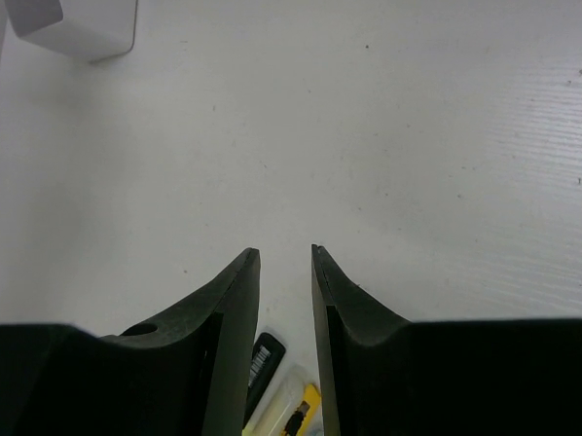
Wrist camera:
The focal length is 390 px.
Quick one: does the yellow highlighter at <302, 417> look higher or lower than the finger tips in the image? lower
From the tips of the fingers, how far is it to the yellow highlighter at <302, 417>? 0.174 metres
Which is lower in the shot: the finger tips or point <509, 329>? point <509, 329>
